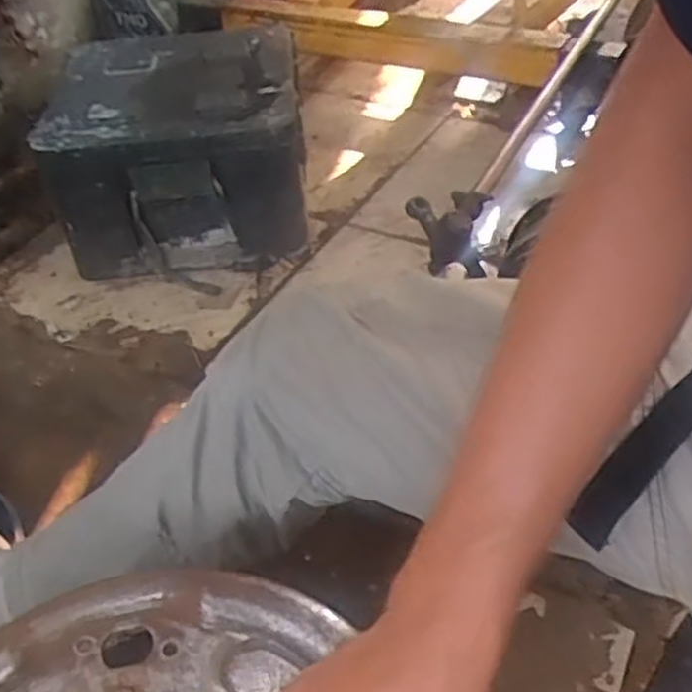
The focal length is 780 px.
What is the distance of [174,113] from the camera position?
3.405 feet

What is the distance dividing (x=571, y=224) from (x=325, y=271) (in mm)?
867

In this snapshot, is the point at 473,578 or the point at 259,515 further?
the point at 259,515

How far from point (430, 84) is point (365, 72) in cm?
13.5

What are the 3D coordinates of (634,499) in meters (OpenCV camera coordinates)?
(0.147, 0.079, 0.396)

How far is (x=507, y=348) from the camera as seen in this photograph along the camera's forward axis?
0.324 metres

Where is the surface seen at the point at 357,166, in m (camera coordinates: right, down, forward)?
(0.021, -0.321, 1.396)

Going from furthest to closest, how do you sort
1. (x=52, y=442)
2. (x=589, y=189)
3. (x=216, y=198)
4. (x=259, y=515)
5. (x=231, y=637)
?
(x=216, y=198) > (x=52, y=442) > (x=259, y=515) > (x=231, y=637) > (x=589, y=189)

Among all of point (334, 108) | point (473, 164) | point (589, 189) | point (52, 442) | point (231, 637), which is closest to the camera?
point (589, 189)

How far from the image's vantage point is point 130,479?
0.576 metres

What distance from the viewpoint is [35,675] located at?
432mm

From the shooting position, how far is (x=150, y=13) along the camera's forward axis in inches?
59.35

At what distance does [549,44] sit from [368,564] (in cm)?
96.4

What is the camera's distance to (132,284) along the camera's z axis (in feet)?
3.790

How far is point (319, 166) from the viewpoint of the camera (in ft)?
4.649

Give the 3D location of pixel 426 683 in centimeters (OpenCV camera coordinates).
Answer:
(3.3, 13.6, 31.1)

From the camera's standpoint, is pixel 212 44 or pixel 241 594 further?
pixel 212 44

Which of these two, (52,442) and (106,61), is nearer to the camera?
(52,442)

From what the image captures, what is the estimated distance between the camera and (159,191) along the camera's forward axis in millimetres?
1078

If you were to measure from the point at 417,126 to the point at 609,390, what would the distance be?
1.263 metres

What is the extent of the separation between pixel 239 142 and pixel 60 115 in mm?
243

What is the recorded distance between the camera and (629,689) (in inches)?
26.16

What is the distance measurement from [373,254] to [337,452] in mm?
702
